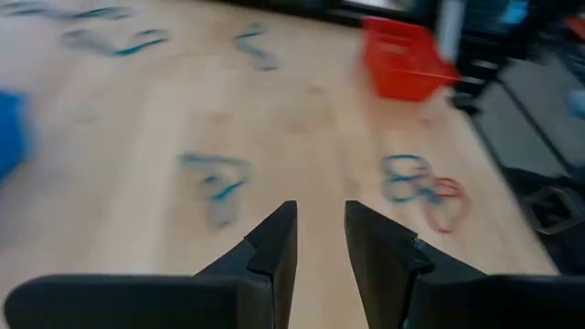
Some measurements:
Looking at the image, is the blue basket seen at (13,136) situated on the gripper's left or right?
Confirmed: left.
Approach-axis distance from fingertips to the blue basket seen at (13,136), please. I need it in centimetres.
15 centimetres from the fingertips.
